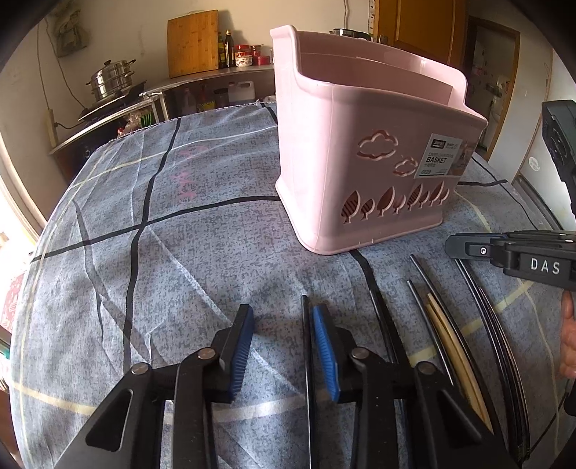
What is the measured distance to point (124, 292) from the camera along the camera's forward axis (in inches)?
4.98

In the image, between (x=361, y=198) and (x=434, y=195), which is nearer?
(x=361, y=198)

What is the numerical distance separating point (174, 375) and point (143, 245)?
12.6cm

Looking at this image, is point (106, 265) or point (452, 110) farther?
point (106, 265)

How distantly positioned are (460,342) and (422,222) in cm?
10.2

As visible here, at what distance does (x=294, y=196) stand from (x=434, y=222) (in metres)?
0.127

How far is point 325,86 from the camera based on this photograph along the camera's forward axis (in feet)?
0.257

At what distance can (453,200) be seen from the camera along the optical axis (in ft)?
0.656

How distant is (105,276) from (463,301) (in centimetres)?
27.7

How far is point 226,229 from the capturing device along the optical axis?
16.5cm

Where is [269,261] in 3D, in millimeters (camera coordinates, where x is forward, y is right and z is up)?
(147, -12, -17)

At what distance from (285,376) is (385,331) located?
2.45 inches

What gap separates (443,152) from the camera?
0.380 ft

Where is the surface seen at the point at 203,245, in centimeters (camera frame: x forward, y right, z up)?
(15.5, -6.1, -0.7)

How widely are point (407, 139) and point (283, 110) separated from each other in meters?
0.081

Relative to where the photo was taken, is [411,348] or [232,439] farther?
[411,348]

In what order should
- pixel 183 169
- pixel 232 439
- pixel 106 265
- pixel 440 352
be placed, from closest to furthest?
1. pixel 232 439
2. pixel 440 352
3. pixel 106 265
4. pixel 183 169

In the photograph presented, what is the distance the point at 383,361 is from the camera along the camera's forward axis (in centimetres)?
6.8

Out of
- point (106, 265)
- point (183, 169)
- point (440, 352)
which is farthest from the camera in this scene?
point (183, 169)

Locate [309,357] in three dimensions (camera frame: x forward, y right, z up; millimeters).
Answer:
(104, 12, -63)

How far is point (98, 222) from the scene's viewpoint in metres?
0.175

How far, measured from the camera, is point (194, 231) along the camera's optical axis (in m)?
0.164

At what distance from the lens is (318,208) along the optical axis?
0.135 metres
